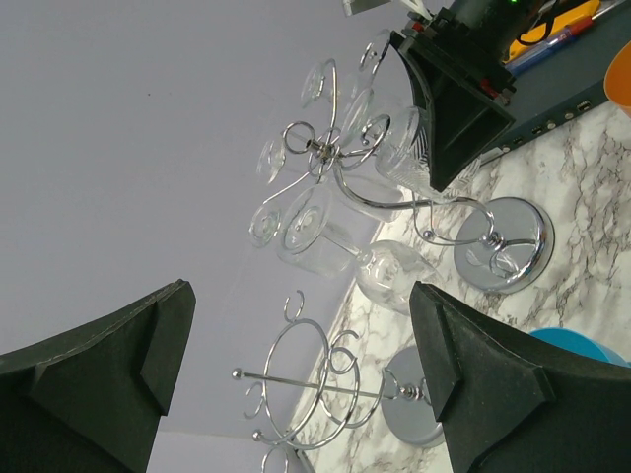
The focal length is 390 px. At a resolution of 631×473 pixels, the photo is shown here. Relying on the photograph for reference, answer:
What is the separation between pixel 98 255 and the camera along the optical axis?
0.619m

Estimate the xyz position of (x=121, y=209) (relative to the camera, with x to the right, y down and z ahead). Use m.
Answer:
(-0.317, -0.052, 0.619)

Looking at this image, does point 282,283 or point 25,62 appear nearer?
point 25,62

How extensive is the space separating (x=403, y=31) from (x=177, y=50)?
0.435 metres

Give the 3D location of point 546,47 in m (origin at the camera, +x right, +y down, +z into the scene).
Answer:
(0.325, -0.276, 0.544)

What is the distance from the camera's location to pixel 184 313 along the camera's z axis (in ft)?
0.466

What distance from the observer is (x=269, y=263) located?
29.83 inches

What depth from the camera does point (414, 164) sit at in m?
0.330

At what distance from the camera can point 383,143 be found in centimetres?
33.7

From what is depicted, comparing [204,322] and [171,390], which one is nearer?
[171,390]

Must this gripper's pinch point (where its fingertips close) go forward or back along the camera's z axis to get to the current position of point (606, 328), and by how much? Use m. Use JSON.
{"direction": "forward", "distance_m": 0.273}

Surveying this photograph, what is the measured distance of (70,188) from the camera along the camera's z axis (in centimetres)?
57.8

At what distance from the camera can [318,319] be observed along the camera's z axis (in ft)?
2.761

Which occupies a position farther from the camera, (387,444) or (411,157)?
(387,444)

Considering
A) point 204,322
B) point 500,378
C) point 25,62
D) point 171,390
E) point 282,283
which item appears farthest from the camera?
point 282,283

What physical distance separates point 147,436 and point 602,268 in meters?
0.507

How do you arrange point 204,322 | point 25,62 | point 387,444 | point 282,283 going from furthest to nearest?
point 282,283
point 204,322
point 387,444
point 25,62

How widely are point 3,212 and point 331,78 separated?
49.7 cm

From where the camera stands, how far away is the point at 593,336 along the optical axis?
1.411ft

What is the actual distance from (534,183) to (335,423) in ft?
1.754

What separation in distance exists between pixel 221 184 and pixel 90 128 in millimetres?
213

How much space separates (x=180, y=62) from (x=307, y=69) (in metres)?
0.215

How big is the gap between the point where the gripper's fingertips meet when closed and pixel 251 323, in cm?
65.4

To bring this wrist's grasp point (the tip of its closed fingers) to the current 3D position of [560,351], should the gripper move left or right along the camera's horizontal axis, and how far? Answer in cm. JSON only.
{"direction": "right", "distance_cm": 5.9}

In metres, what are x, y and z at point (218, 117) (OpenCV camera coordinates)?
(-0.169, -0.208, 0.648)

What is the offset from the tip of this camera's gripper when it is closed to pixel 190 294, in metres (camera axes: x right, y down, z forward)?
(-0.044, 0.002, 0.003)

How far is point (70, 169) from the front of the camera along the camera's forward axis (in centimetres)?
57.2
